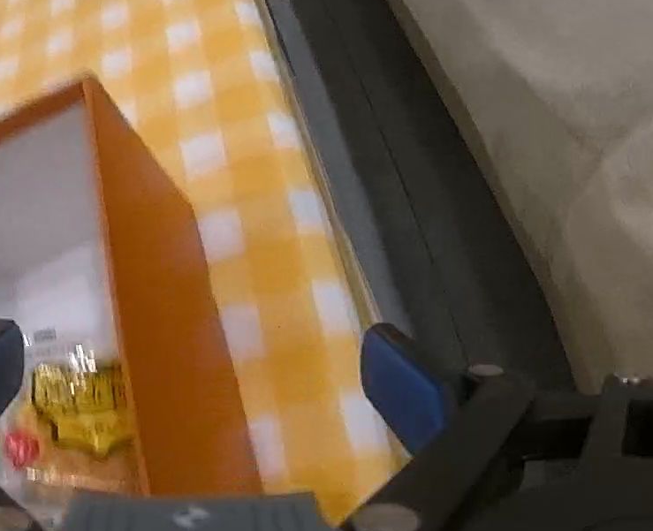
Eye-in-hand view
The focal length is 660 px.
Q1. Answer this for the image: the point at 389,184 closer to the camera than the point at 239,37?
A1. No.

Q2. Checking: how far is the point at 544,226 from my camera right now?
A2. 18.1 inches.

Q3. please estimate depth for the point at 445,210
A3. 32.0 inches.

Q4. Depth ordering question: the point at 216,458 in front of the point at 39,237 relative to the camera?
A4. Yes.

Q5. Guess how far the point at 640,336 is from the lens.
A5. 14.1 inches.

